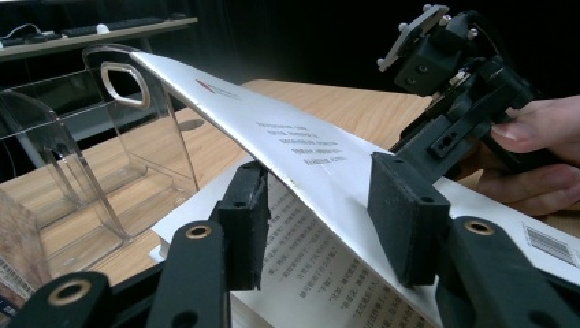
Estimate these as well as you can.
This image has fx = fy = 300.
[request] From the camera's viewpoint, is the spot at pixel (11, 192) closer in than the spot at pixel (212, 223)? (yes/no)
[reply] No.
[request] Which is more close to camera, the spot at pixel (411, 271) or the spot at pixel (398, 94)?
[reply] The spot at pixel (411, 271).
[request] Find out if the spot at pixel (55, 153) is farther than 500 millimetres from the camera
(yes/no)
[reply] No.
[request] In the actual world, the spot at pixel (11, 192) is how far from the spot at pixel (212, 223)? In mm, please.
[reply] 442 millimetres.
